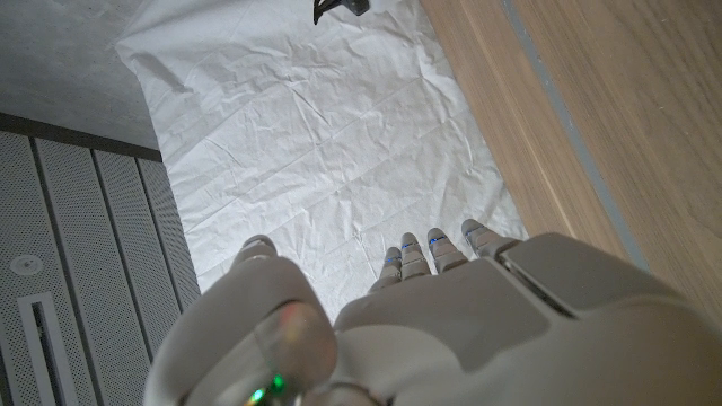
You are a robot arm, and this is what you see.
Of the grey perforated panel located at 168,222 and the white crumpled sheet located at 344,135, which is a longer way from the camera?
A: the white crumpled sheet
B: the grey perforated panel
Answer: B
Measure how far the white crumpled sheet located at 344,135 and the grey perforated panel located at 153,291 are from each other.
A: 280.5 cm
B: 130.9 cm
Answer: B
